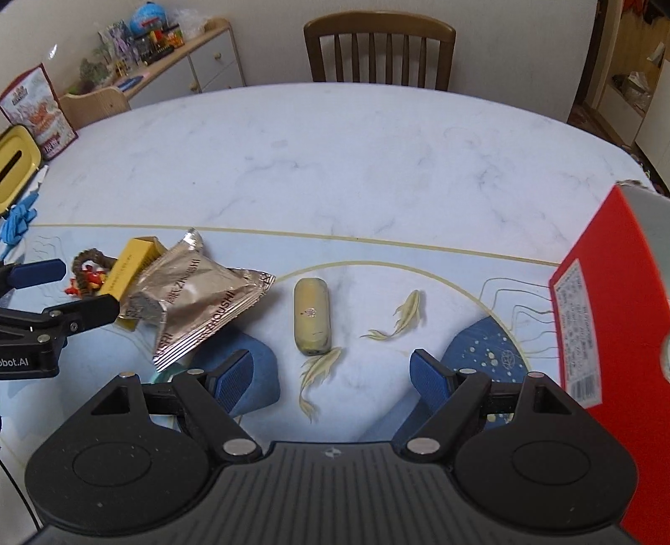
Does the point at 140,356 sit beyond the 0.3m mark from the camera? Return a boolean. -> false
The point at 519,154 or the point at 447,329, farther from camera? -> the point at 519,154
the depth at the point at 357,64? -> approx. 0.837m
